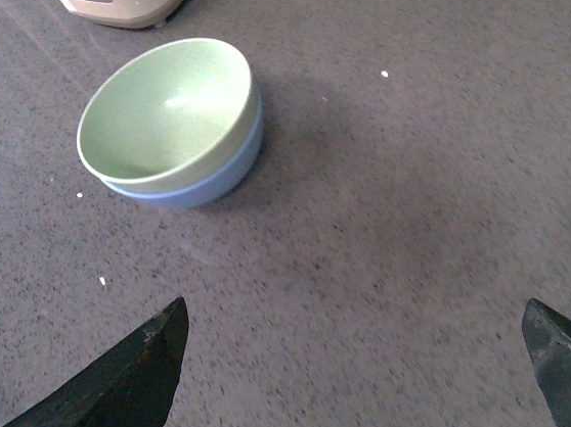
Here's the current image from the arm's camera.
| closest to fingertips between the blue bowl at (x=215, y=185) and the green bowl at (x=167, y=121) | blue bowl |
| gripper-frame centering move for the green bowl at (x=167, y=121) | left by 13.4 cm, down by 3.1 cm |
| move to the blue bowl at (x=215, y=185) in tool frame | left by 7.6 cm, down by 5.0 cm, forward by 17.7 cm |
